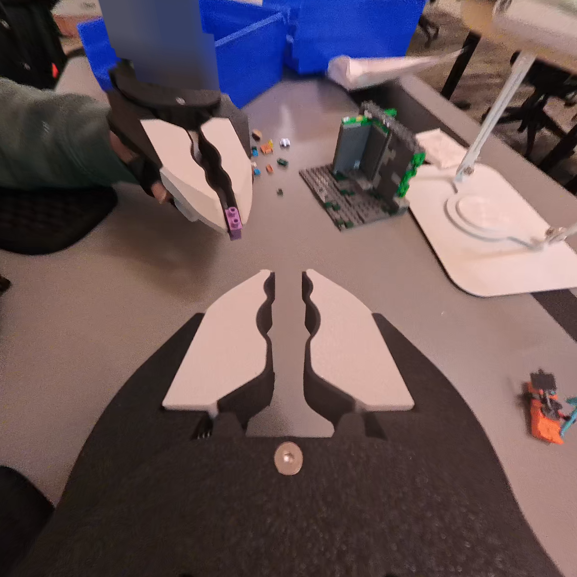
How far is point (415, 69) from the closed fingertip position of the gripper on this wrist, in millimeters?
522

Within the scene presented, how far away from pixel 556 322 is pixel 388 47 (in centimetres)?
63.3

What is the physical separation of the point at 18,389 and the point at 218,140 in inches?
9.83

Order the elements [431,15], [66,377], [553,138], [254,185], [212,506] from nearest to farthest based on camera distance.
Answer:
[212,506] < [66,377] < [254,185] < [553,138] < [431,15]

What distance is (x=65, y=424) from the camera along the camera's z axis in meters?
0.181

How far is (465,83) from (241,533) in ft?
11.734

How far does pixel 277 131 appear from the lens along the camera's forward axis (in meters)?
0.415

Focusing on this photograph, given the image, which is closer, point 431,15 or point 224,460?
point 224,460

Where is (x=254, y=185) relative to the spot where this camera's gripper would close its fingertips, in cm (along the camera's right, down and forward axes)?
(-4.7, -13.4, 19.2)

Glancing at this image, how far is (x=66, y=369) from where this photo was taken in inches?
7.93

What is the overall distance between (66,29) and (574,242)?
0.998m

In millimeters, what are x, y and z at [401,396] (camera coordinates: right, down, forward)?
(30, 29, 65)

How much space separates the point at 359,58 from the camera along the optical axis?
1.732 ft

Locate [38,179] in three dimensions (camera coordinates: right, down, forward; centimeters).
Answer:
(-27.8, -12.1, 26.9)

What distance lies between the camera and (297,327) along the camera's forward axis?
0.229 m

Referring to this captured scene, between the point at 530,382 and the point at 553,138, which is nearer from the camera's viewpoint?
the point at 530,382

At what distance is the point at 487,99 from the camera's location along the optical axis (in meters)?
2.215

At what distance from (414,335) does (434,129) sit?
41.8cm

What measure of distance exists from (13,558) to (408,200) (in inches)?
17.05

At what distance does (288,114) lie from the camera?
44.7 cm

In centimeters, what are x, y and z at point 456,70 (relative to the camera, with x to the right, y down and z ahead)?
(128.4, -166.7, 184.8)

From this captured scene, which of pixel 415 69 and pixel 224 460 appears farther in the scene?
pixel 415 69

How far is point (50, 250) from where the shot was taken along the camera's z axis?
25.8cm

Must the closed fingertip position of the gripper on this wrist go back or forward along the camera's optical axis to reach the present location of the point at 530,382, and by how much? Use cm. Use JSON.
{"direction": "forward", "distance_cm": 6.4}

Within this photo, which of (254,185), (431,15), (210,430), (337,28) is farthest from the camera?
(431,15)

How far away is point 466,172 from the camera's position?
332mm

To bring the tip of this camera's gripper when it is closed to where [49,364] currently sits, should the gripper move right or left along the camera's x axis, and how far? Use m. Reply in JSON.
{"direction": "left", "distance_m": 0.201}
